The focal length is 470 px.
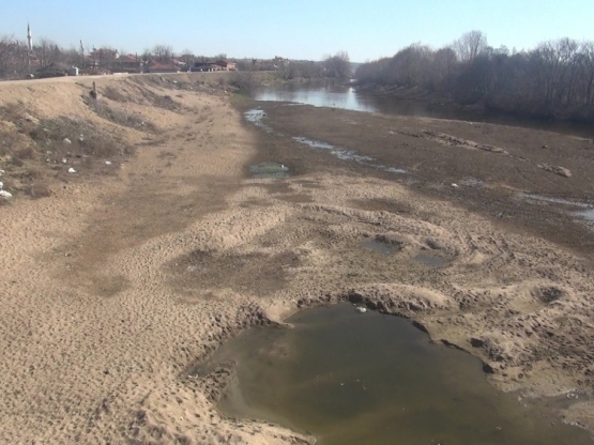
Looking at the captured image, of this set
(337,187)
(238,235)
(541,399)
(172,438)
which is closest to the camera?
(172,438)

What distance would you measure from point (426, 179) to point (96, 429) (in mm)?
22551

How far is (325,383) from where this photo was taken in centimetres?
1024

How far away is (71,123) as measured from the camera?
3083 cm

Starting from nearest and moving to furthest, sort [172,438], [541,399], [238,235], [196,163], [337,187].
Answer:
[172,438]
[541,399]
[238,235]
[337,187]
[196,163]

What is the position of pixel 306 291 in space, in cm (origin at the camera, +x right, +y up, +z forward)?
(29, -201, 1379)

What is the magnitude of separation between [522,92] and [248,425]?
75419mm

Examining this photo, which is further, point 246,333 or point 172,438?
point 246,333

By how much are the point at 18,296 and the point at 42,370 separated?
3.59 metres

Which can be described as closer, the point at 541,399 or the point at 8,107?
the point at 541,399

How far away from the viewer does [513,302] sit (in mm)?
12880

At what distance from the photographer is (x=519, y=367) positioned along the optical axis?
10478mm

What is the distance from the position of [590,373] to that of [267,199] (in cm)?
1485

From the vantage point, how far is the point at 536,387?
985 centimetres

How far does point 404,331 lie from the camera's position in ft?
40.0

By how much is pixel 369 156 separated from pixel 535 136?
20.0 meters

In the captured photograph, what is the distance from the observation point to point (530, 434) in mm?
8709

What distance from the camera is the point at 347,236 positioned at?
694 inches

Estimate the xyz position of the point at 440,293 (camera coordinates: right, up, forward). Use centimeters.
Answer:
(412, -204, 1341)

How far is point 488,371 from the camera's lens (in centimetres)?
1044

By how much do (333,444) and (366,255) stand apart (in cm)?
835

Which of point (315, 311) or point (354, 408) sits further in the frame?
point (315, 311)

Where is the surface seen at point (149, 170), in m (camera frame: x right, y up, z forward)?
(-8.19, 2.89, 26.79)
